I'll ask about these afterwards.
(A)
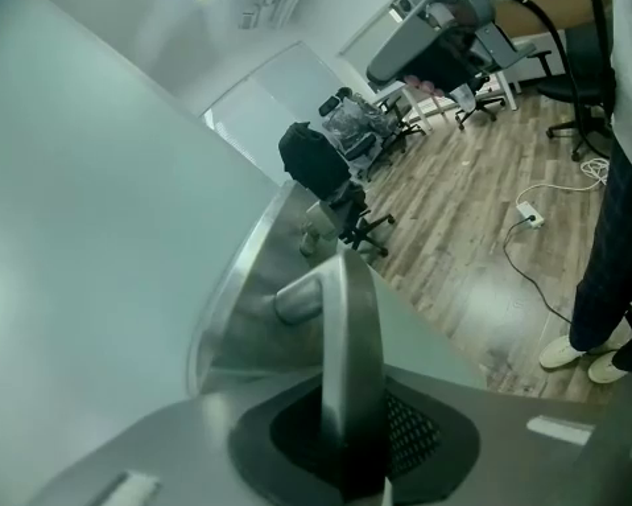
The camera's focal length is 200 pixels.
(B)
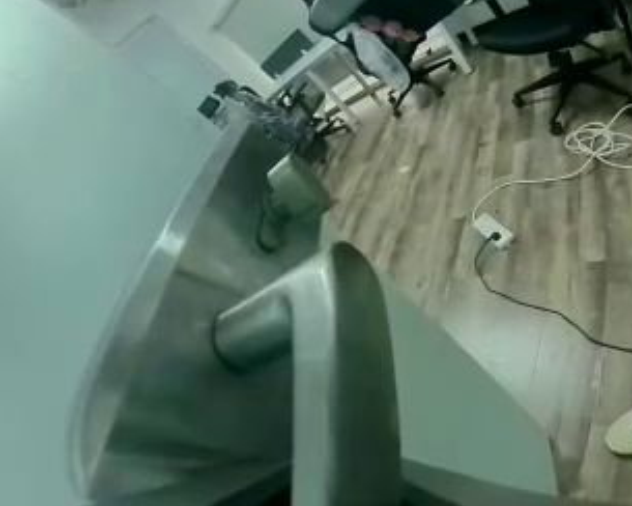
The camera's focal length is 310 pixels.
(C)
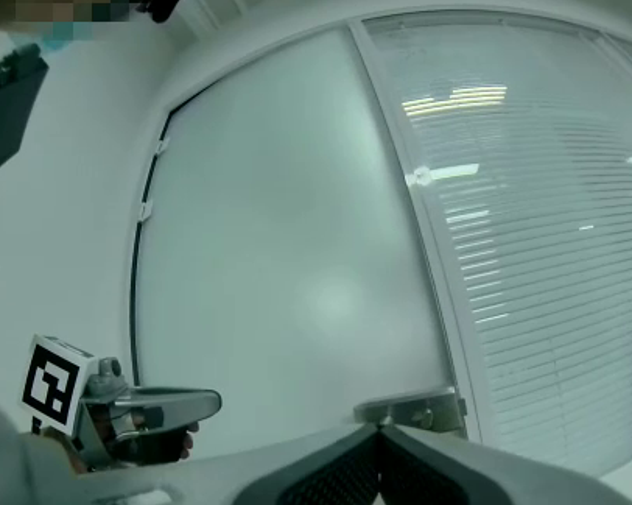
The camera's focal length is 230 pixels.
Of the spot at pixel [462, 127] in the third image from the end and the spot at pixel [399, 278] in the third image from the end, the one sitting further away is the spot at pixel [462, 127] in the third image from the end.
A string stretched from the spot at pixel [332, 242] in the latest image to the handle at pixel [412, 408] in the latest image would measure 0.35 m.
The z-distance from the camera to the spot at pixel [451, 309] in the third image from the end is 0.84 m.
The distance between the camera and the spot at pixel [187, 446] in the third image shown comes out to 0.20 m.
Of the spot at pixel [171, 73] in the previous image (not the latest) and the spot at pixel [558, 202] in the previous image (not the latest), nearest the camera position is the spot at pixel [558, 202] in the previous image (not the latest).
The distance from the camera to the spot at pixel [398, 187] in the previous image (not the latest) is 1.76 m.
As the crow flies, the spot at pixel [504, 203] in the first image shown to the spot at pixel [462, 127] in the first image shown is 1.32 m.
